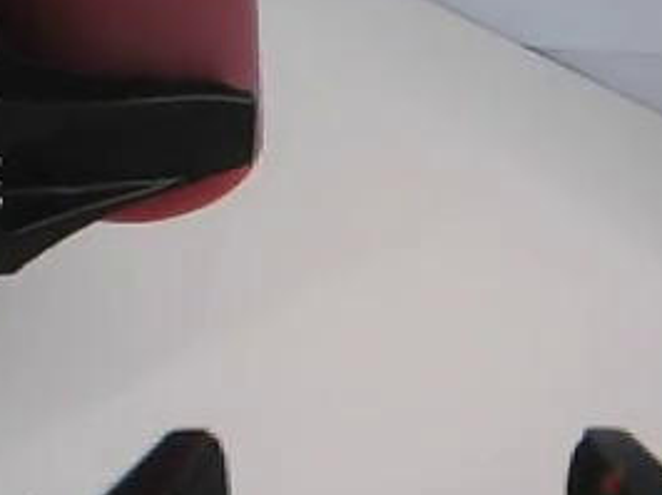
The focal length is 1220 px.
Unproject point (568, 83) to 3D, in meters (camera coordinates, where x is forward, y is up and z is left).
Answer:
(0.727, 0.098, -0.142)

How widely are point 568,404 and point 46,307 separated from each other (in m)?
0.223

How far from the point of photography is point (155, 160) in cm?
30.7

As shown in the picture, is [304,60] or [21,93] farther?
[304,60]

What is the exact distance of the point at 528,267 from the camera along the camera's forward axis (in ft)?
1.889

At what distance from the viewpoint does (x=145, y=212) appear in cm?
32.2

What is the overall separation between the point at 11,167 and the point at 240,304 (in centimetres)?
24.1

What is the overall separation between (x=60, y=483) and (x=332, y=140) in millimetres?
267

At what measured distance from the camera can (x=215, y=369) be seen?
1.647 ft

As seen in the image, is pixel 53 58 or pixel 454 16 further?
pixel 454 16

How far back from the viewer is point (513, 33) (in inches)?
29.72

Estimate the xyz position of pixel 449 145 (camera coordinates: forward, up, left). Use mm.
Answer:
(659, 55, -64)

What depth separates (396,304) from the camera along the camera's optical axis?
0.545 m

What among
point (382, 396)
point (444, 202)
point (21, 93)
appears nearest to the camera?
point (21, 93)

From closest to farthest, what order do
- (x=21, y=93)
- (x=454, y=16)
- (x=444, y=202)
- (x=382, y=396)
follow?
(x=21, y=93) < (x=382, y=396) < (x=444, y=202) < (x=454, y=16)

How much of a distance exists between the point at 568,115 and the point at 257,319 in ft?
0.847

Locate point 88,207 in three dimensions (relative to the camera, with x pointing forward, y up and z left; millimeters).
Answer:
(311, 10, 61)

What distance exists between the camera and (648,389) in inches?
20.23

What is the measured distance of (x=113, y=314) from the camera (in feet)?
1.718

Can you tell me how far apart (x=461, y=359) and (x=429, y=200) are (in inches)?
4.71

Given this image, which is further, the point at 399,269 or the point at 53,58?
the point at 399,269

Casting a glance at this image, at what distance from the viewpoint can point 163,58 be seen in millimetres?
297

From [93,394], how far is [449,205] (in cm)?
21.3
